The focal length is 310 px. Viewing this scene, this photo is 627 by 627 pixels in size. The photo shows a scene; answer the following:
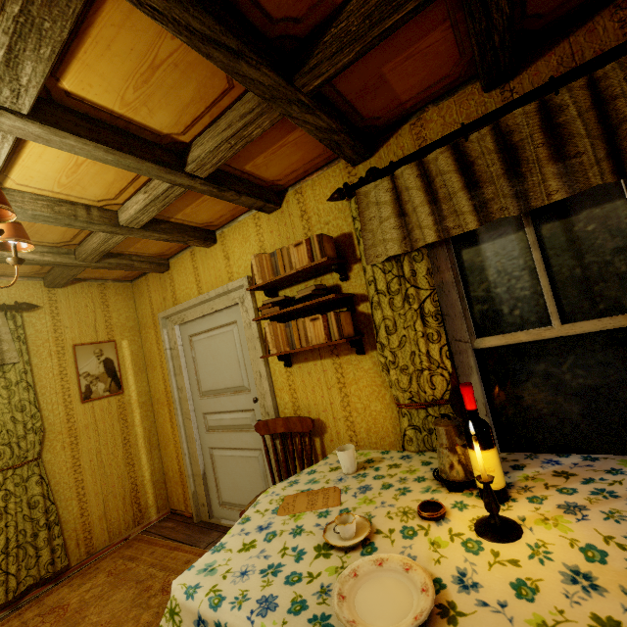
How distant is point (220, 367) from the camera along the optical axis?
322 cm

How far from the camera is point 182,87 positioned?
1.44m

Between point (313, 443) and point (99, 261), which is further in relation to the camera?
point (99, 261)

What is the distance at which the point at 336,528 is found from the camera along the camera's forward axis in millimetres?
1300

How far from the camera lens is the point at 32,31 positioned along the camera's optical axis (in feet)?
3.28

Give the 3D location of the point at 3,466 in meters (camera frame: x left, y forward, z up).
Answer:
(2.68, 2.71, -1.32)

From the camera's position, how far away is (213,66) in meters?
1.37

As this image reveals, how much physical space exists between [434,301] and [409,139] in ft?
3.45

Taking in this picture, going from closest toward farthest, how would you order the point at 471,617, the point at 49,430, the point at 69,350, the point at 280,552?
1. the point at 471,617
2. the point at 280,552
3. the point at 49,430
4. the point at 69,350

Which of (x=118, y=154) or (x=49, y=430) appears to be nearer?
(x=118, y=154)

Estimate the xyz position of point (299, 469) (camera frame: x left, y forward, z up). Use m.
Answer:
(0.12, 2.64, -1.31)

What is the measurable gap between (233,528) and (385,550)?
76 cm

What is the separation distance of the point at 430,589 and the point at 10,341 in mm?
3714

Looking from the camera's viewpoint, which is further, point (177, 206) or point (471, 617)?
point (177, 206)

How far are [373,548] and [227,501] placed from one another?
262cm

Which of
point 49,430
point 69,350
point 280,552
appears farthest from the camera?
point 69,350

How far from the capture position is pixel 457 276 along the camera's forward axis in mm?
1897

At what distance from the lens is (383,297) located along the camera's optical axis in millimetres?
1950

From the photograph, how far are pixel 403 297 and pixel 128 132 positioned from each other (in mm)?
1750

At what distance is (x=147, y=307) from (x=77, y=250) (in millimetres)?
1184

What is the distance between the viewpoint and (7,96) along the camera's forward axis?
119 cm

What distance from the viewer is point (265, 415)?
2.83m

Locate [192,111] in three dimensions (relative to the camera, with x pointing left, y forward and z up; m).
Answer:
(0.61, 1.59, 1.02)
